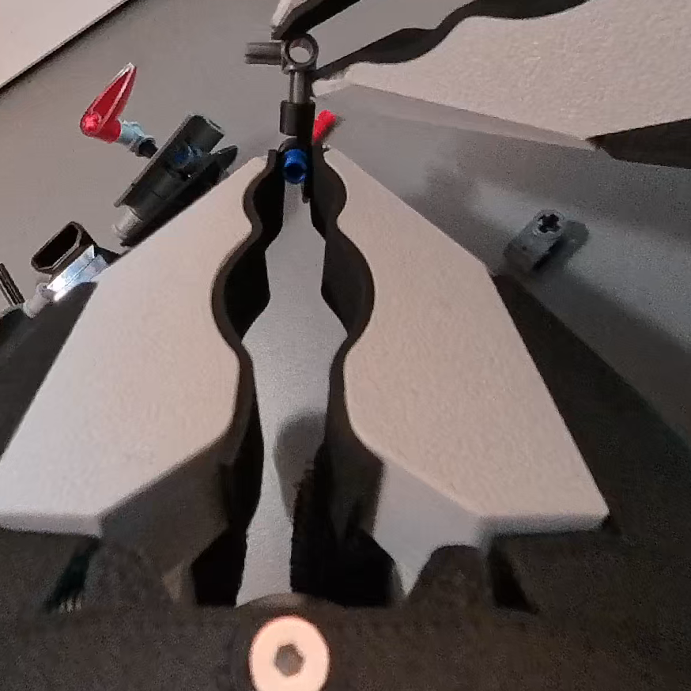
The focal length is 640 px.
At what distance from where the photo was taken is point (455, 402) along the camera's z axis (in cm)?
8.0

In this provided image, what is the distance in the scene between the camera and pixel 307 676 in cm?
5.6

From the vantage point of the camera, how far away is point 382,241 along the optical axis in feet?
0.33

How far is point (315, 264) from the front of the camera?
171mm

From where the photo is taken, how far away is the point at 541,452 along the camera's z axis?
0.07 metres

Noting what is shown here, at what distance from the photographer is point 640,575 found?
66 mm

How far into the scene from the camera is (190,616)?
0.06m

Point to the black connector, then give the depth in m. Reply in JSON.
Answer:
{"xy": [297, 86], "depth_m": 0.121}

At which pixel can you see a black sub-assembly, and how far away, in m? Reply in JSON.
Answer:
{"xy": [171, 172], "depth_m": 0.158}
